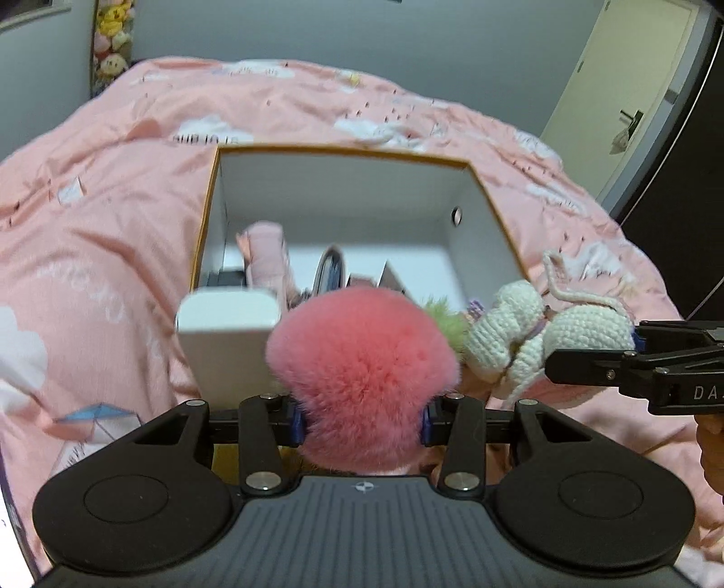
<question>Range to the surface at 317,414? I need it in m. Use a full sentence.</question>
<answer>Seen from the camera, the surface at 317,414 lies at a depth of 0.105 metres.</answer>
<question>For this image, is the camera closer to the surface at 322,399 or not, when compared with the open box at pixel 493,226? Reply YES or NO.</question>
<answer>YES</answer>
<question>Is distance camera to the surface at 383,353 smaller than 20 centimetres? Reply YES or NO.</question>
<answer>YES</answer>
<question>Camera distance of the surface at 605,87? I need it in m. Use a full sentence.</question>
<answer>In this image, the depth of the surface at 605,87 is roughly 1.578 metres.</answer>
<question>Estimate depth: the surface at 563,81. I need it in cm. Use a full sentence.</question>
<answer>Along the camera's viewing axis, the surface at 563,81 is 190.0 centimetres out.</answer>
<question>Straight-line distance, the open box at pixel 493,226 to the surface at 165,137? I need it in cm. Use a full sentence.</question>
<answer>Measured in 3D, the distance from the open box at pixel 493,226 to the surface at 165,137 is 52.6 centimetres.</answer>
